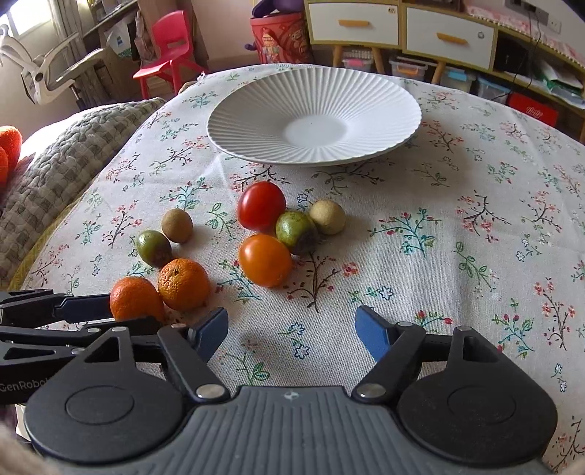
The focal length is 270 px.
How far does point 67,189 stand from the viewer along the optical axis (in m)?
0.29

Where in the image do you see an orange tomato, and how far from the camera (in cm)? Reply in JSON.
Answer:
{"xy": [265, 259], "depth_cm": 16.5}

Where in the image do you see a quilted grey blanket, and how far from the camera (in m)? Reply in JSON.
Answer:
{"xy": [62, 172], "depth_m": 0.284}

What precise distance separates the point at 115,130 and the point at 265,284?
15.45 inches

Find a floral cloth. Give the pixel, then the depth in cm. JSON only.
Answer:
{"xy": [457, 227], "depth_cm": 18.0}

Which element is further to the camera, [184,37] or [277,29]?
[184,37]

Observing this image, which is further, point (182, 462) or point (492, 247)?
point (492, 247)

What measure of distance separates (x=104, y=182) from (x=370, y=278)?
13.01 inches

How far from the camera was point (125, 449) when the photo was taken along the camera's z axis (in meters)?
0.03

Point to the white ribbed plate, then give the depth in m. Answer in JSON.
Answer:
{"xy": [384, 95], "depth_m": 0.250}

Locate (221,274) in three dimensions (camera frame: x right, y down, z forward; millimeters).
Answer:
(-49, 19, 189)

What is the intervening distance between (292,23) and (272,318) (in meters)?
1.24

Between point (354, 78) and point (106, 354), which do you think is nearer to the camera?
point (106, 354)

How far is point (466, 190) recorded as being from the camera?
7.88 inches

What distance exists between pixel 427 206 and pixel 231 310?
16.5 centimetres

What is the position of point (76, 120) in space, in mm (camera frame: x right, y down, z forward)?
(-383, -230, 333)

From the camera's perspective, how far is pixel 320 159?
7.56 inches

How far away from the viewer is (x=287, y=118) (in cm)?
27.9

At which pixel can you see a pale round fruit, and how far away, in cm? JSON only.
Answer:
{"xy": [327, 216], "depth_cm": 18.3}

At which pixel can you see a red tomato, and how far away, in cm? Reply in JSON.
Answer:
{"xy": [260, 205], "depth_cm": 18.7}

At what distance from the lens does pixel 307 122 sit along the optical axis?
27.5 cm

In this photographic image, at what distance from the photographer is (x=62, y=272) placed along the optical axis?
0.686 ft

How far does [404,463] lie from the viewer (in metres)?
0.03
